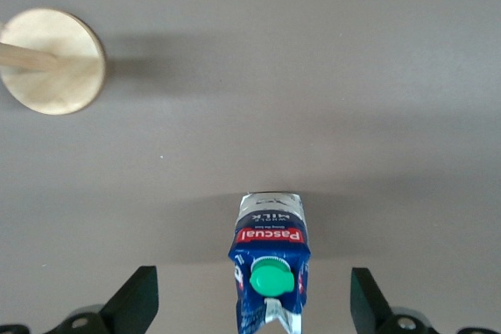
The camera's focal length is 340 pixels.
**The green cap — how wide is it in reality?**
1.3 in

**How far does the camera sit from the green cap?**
10.4 in

